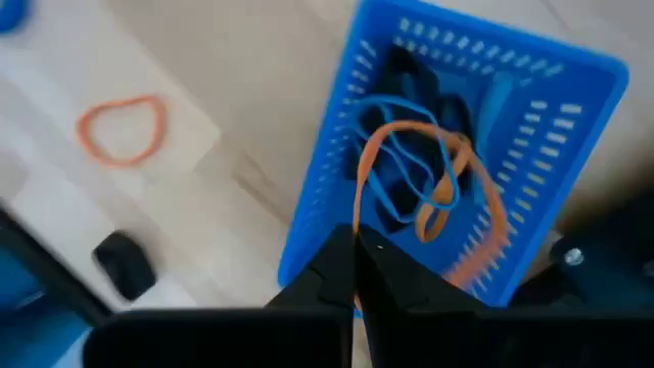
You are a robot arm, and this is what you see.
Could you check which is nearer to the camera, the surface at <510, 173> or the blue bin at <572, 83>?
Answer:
blue bin at <572, 83>
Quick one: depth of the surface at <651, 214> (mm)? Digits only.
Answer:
174
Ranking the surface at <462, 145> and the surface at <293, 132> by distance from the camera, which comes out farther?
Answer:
surface at <293, 132>
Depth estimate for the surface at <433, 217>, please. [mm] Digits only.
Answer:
212
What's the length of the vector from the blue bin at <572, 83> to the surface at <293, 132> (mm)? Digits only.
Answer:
150
